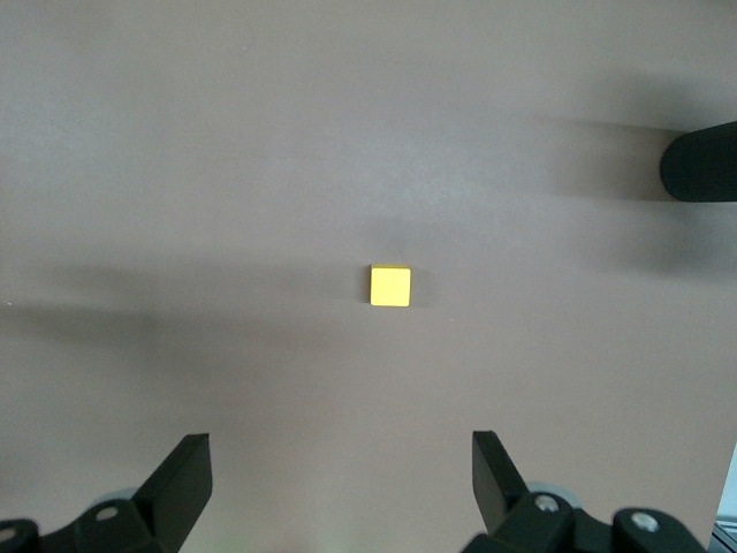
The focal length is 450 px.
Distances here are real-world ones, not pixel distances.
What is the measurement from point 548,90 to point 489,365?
0.39 m

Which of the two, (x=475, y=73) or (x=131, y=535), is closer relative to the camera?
(x=131, y=535)

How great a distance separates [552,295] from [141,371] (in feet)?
1.95

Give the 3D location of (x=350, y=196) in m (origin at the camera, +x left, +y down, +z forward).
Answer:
(0.028, -0.111, 0.603)

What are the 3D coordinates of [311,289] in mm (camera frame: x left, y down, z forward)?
(83, 16, 620)

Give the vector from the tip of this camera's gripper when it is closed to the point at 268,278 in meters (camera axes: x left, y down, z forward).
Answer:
(0.131, -0.060, 0.452)

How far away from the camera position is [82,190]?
23.17 inches

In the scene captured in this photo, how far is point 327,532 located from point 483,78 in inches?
27.30

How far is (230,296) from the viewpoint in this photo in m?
0.62

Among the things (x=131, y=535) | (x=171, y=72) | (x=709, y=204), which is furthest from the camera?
(x=709, y=204)

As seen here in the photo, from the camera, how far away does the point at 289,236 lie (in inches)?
23.94

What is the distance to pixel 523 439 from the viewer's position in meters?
0.67

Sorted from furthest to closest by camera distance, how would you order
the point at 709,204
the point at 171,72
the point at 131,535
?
the point at 709,204
the point at 171,72
the point at 131,535

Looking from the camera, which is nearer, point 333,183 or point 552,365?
point 333,183

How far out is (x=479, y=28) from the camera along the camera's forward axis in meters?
0.57

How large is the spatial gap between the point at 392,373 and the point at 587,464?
337mm

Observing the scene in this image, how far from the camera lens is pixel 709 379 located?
0.66m

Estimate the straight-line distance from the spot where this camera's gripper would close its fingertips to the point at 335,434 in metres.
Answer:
0.52

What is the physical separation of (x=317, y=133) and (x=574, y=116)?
346 mm

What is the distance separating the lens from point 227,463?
65.5cm

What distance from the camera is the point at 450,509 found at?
0.68m

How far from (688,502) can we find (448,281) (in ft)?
1.72

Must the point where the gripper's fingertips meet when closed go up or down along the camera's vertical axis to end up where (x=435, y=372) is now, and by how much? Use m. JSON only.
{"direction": "down", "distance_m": 0.077}

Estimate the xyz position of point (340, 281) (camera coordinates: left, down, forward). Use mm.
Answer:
(43, 5, 620)

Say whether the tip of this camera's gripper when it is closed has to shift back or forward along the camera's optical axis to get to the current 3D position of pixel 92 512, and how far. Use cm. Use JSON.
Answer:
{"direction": "back", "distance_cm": 6.2}

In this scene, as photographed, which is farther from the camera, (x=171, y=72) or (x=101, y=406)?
(x=101, y=406)

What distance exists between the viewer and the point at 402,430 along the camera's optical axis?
656 millimetres
